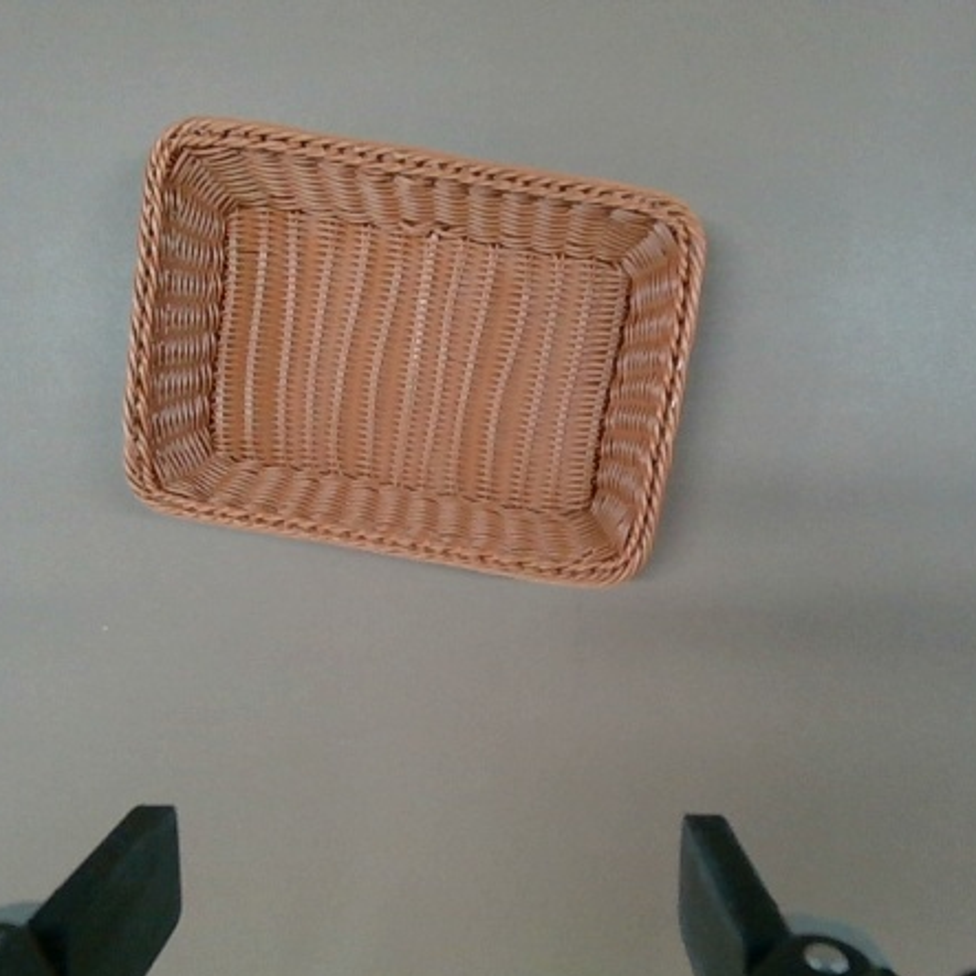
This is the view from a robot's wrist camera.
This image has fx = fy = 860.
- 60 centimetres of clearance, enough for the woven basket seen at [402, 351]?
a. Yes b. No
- a. Yes
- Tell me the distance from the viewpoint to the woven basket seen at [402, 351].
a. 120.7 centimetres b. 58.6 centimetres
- b. 58.6 centimetres
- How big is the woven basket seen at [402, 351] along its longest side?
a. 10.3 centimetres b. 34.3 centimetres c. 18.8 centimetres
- b. 34.3 centimetres
